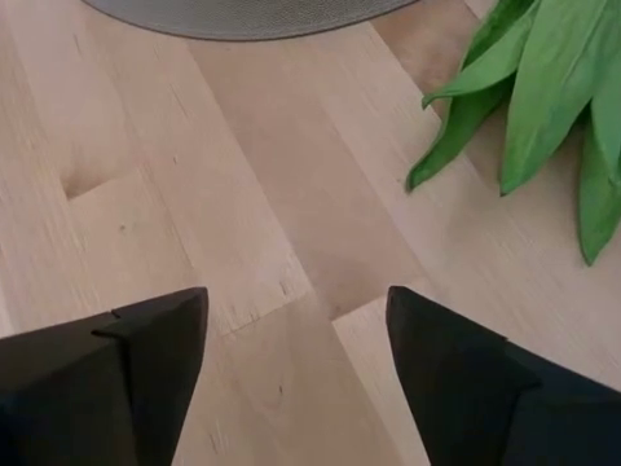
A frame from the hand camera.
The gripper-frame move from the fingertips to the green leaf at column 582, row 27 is 11.9 cm to the right, 7.3 cm up and 8.8 cm forward.
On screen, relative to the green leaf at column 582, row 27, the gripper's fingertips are lower.
